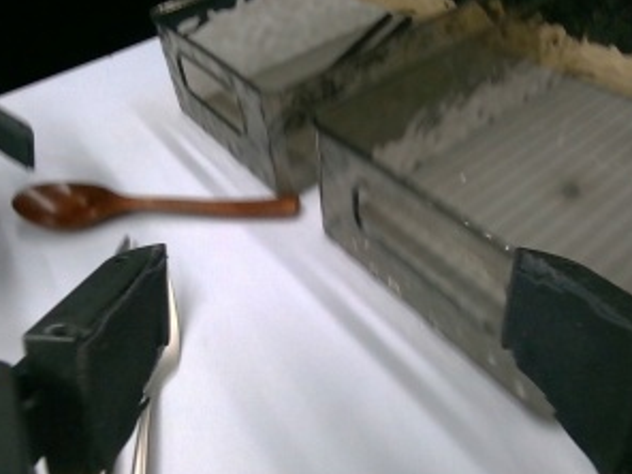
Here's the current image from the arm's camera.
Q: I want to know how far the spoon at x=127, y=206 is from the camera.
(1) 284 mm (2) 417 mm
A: 1
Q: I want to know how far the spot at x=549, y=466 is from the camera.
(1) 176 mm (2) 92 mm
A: 1
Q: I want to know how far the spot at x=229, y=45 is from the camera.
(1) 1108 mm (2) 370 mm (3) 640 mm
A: 2
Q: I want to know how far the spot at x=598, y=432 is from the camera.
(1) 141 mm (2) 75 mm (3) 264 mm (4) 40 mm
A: 2
